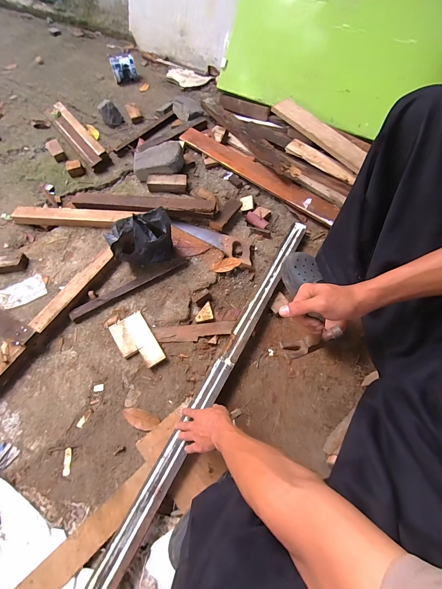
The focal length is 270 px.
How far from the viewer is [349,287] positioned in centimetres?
39.2

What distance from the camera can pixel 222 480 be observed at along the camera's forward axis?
526 millimetres

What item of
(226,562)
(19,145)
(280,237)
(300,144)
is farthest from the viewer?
(19,145)

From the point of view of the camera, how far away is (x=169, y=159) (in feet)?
3.468

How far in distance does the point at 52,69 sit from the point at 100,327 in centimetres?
166.0

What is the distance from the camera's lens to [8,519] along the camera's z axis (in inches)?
23.58

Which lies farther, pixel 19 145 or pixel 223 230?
pixel 19 145

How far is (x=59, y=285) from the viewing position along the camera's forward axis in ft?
2.928

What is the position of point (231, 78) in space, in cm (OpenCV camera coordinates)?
(4.8, -99.2, 123.7)

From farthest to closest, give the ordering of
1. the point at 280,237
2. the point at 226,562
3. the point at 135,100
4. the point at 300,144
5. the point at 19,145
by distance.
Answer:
the point at 135,100 > the point at 19,145 > the point at 300,144 > the point at 280,237 > the point at 226,562

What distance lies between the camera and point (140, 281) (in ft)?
2.879

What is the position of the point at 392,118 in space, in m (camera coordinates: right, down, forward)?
(0.237, -0.244, 0.373)

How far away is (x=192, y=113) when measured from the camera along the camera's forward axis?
124.6cm

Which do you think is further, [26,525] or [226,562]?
[26,525]

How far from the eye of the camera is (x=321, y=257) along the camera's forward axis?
663mm

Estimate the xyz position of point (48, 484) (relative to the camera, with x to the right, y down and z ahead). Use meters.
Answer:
(-0.411, 0.452, 0.643)

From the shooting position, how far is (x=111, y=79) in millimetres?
1471

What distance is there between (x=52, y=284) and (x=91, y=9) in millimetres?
2008

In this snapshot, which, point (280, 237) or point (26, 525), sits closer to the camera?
point (26, 525)

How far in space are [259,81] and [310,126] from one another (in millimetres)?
373

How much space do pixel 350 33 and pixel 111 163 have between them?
1086mm

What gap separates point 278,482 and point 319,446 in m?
0.465

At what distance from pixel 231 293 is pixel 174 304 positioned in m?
0.192
